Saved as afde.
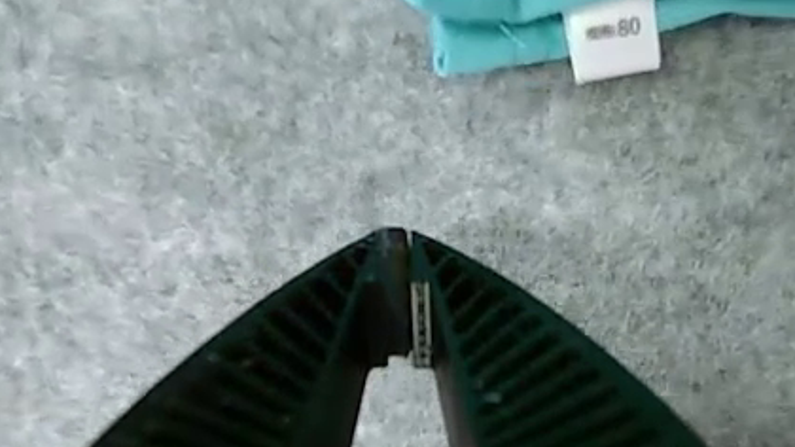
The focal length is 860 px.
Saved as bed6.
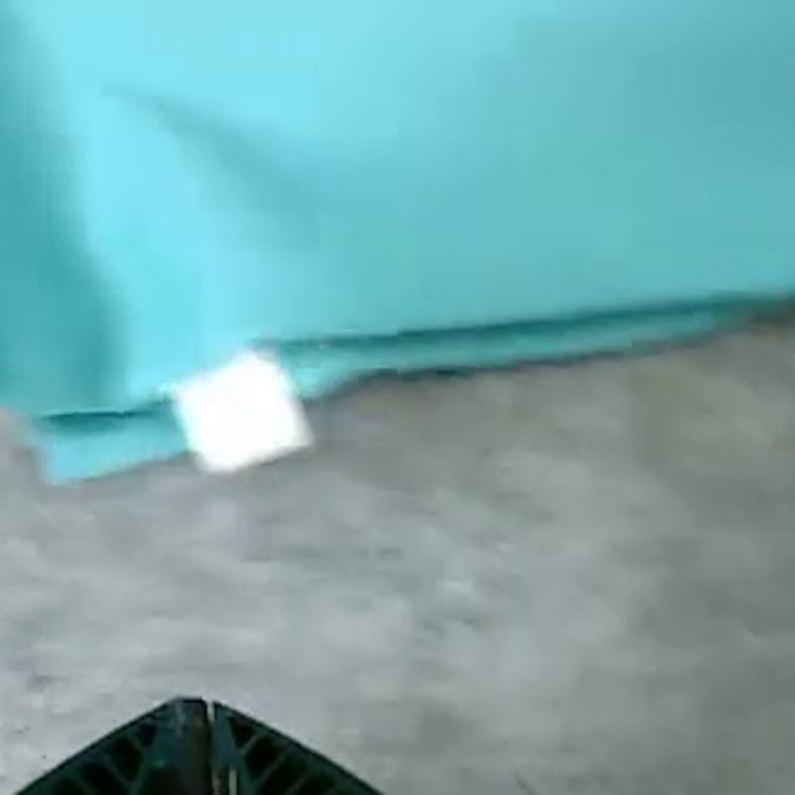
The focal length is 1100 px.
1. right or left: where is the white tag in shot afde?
Right.
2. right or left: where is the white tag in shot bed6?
Left.
